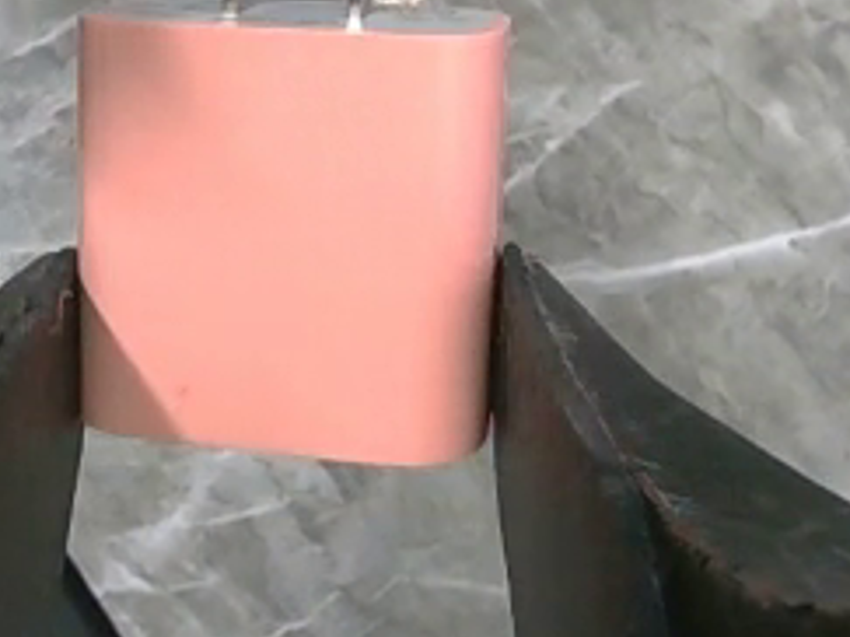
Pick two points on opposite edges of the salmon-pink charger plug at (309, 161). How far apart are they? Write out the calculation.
Actual size ≈ 4.0 cm
Endpoints: (82, 161), (498, 161)
Size in the image = 498 − 82 = 416 px
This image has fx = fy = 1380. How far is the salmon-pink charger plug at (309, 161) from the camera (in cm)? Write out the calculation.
Distance from the camera = focal length × actual size / size in the image = 1380 × 4.0 / 416 = 13.3 cm
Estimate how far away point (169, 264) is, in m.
0.131
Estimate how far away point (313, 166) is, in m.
0.127
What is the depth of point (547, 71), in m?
0.285
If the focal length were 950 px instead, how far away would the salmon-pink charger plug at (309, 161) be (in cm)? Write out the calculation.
Distance from the camera = focal length × actual size / size in the image = 950 × 4.0 / 416 = 9.1 cm
